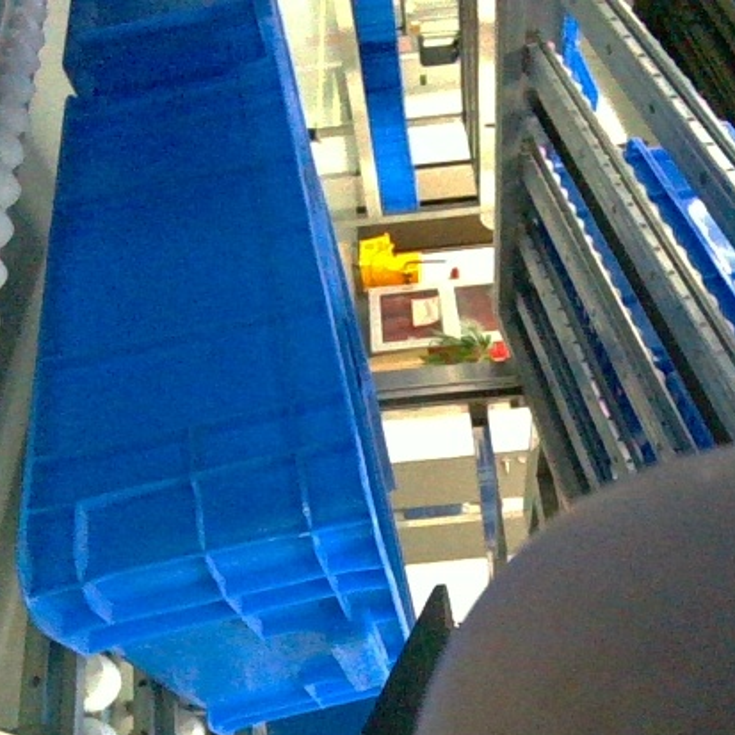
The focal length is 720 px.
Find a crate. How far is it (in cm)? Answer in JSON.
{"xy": [207, 529], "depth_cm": 31.5}
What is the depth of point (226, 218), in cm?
42.5
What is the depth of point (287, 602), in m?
0.351
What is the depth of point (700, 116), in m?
0.648
